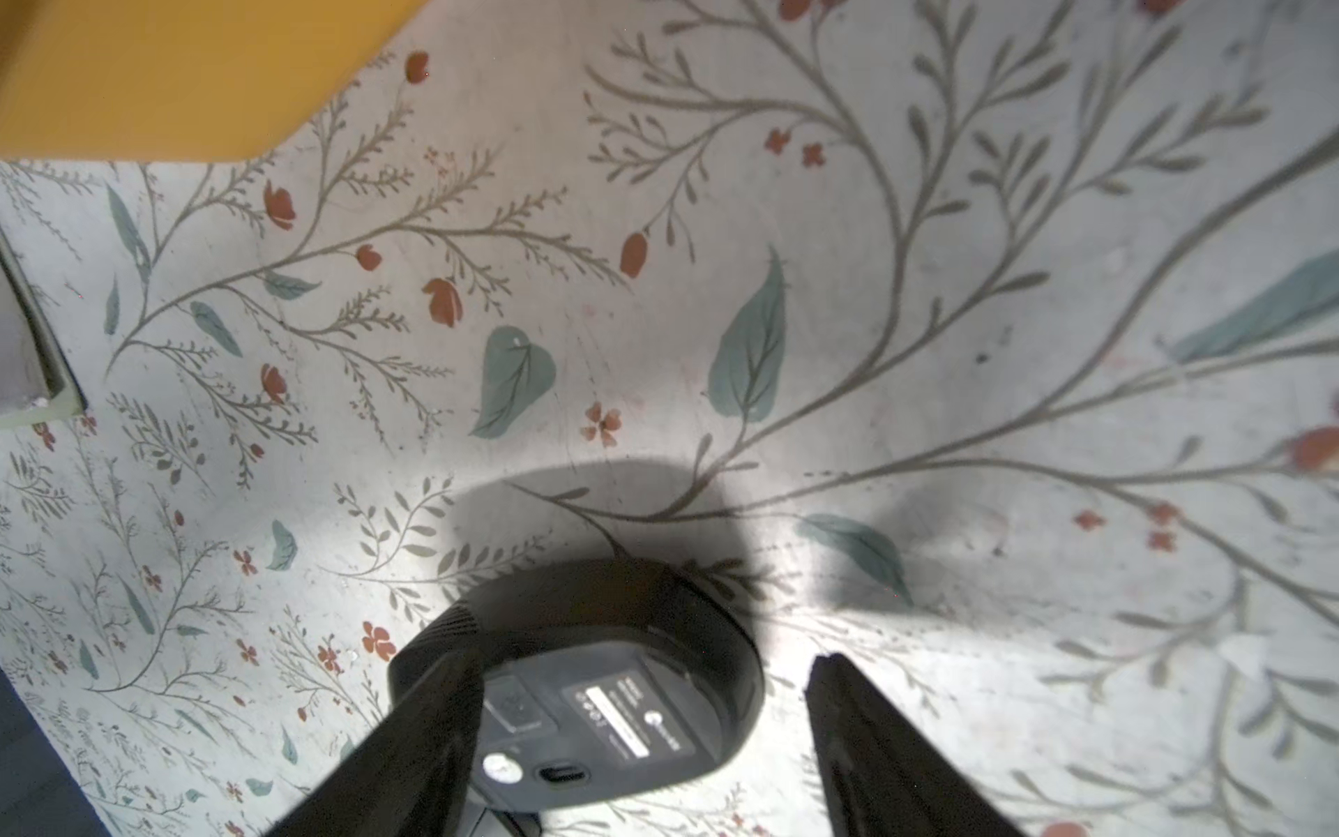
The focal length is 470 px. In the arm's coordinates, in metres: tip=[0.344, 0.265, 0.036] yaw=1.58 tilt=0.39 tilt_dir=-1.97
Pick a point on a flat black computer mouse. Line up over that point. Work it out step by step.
Flat black computer mouse: pixel (602, 695)
Spot straight below the gripper: (658, 662)
Offset right in the image ≈ -0.012 m
Offset up in the image ≈ -0.012 m
Image right, in the arm's axes = (cos(yaw), sin(yaw)) = (cos(1.58), sin(1.58)) = (-0.009, 1.000)
Image up, in the arm's axes = (-sin(yaw), cos(yaw)) = (-1.000, -0.009)
Move = offset right × image right + offset up × image up = -0.012 × (-0.009, 1.000) + (-0.012) × (-1.000, -0.009) = (0.012, -0.012) m
New position = tip + move = (0.344, 0.265) + (0.012, -0.012) = (0.356, 0.253) m
Length of the move = √(0.012² + (-0.012)²) = 0.017 m
Lined up before moving (within 0.02 m)? 0.017 < 0.02, so yes
